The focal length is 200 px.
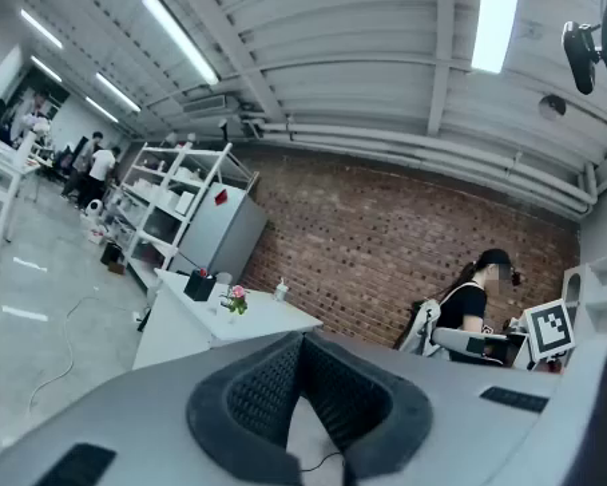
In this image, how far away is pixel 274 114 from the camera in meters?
2.443

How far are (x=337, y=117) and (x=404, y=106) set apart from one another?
2.817ft

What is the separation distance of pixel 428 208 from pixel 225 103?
2.883 meters

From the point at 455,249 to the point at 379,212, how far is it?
0.833 metres

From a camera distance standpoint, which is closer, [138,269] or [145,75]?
[138,269]

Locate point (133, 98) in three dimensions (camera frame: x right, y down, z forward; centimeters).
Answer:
(-400.6, -335.8, 319.9)

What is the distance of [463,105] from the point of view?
1.352 meters

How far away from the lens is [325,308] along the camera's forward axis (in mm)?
1900

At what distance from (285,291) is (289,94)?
234.6 centimetres

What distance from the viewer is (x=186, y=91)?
2.743m

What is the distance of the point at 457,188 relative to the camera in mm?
1788

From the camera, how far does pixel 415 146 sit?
5.831ft

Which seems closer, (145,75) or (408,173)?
(408,173)

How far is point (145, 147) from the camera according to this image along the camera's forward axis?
3.240 metres

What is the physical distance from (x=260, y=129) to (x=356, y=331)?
280.6 centimetres

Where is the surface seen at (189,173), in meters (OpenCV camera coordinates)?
(-1.499, -0.904, 2.341)

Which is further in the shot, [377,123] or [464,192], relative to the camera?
[377,123]

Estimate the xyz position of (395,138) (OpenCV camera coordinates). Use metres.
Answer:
(0.899, -1.012, 1.734)

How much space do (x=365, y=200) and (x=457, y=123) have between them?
1.285 meters

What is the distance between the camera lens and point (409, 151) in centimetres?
179.3

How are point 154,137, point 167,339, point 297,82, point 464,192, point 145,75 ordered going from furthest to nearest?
point 154,137, point 145,75, point 297,82, point 464,192, point 167,339

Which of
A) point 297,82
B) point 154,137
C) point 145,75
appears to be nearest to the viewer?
point 297,82

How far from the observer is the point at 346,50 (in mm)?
1364
